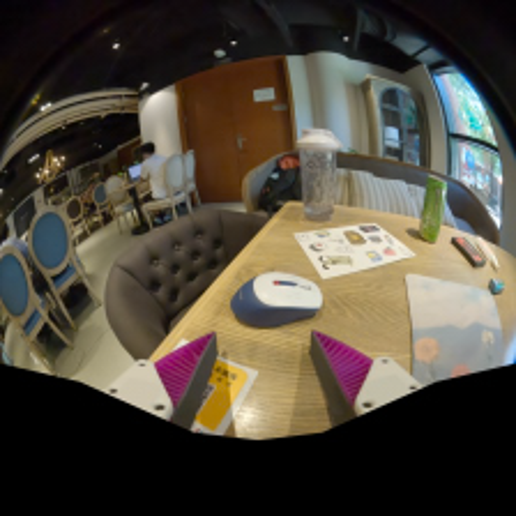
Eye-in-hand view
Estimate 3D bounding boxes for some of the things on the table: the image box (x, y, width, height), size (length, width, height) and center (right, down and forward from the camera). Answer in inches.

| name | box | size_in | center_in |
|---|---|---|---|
| blue and white computer mouse | [230, 272, 92, 55] | [4.3, 2.2, 1.4] | [0.8, 2.0, 9.4] |

